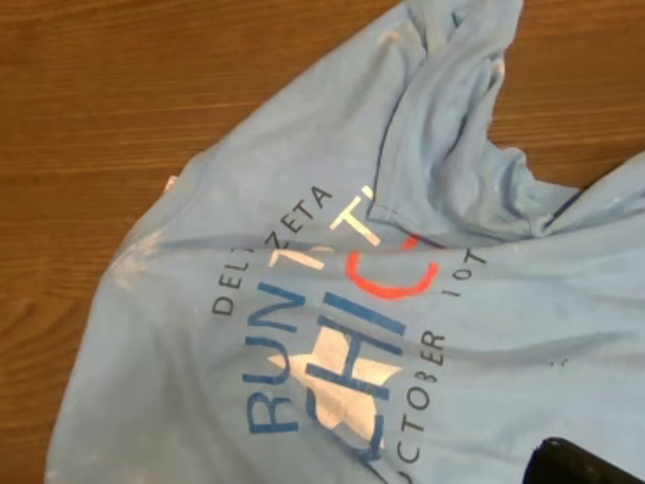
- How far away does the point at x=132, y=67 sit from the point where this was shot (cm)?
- 40 centimetres
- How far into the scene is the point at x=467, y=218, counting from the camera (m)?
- 0.38 metres
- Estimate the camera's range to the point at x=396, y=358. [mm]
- 359 millimetres
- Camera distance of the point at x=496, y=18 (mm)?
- 416 millimetres
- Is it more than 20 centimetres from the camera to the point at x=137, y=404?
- yes
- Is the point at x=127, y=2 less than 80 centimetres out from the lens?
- yes
